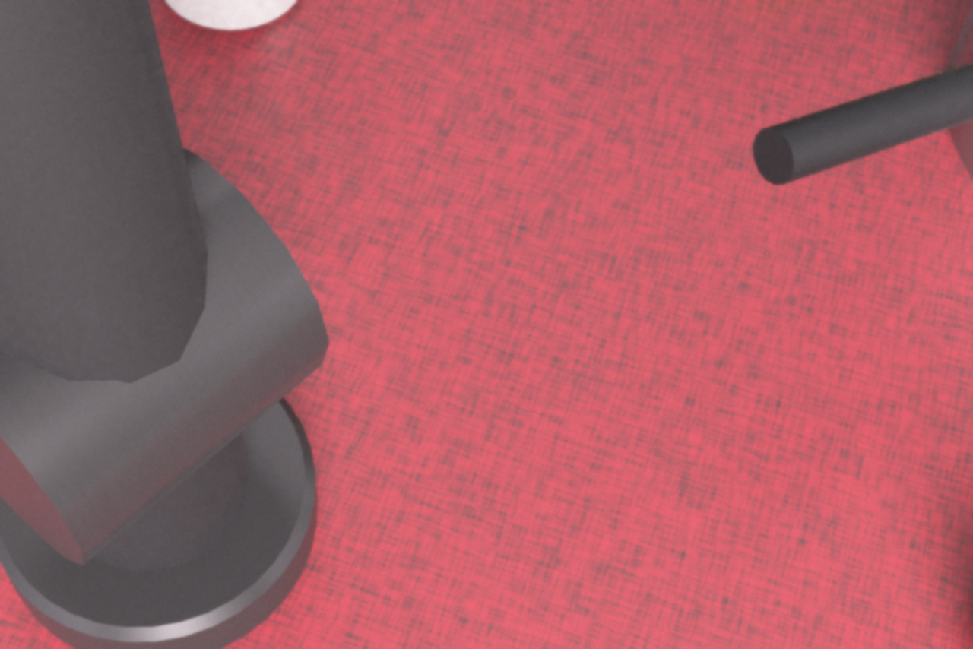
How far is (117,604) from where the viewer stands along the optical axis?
54.0 cm

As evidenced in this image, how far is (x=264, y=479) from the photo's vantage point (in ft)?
1.870

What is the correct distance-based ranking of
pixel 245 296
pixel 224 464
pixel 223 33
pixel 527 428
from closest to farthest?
pixel 245 296
pixel 224 464
pixel 527 428
pixel 223 33

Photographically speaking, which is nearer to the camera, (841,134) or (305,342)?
(305,342)

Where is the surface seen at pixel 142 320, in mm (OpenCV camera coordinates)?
(-97, -1, 417)

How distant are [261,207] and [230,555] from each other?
18.8cm

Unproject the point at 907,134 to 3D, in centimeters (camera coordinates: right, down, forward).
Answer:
(16.0, -7.2, 56.2)

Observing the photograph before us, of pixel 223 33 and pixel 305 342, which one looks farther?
pixel 223 33

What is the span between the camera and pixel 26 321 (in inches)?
15.85

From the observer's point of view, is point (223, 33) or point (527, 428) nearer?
point (527, 428)

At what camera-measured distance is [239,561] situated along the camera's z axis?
55.2cm

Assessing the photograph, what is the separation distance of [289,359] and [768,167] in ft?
0.636

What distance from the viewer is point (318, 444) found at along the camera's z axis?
2.027 feet

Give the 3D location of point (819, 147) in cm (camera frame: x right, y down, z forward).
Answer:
(12.1, -6.4, 53.8)

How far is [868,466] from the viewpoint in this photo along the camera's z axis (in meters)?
0.630

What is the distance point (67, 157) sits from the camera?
1.159ft

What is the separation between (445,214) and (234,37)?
0.479 ft

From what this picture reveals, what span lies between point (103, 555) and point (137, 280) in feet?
0.576

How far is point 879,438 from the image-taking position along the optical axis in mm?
638

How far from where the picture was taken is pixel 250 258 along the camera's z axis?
1.489 ft

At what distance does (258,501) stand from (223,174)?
0.186 metres

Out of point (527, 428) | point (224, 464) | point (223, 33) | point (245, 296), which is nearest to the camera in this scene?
point (245, 296)

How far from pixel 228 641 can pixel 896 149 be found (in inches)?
15.54
